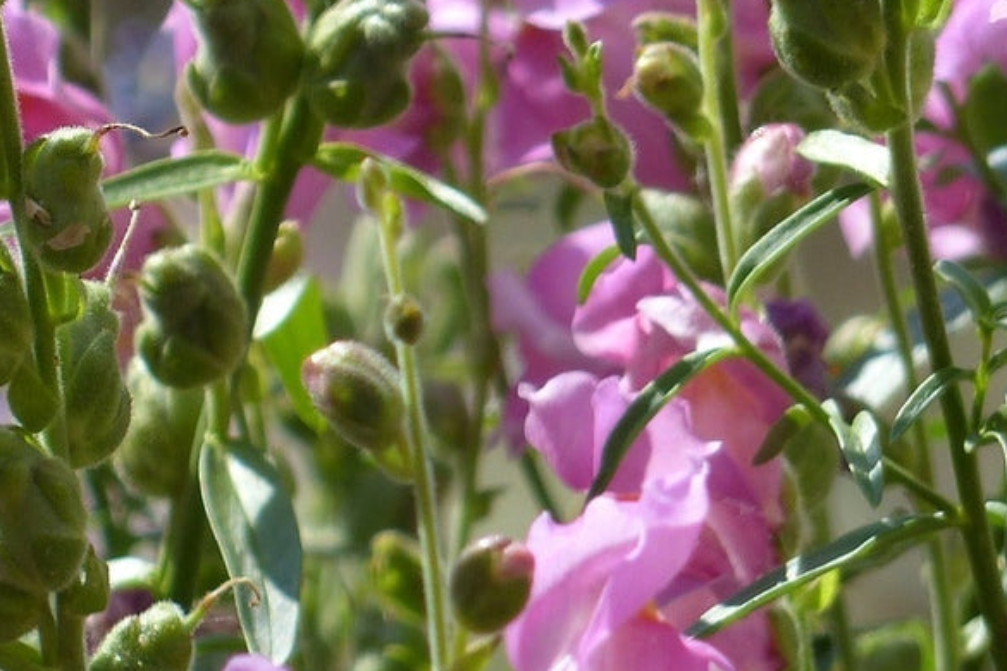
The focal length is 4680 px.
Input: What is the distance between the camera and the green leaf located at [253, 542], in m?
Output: 0.378 metres
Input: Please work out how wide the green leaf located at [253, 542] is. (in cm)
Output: 0.6 centimetres
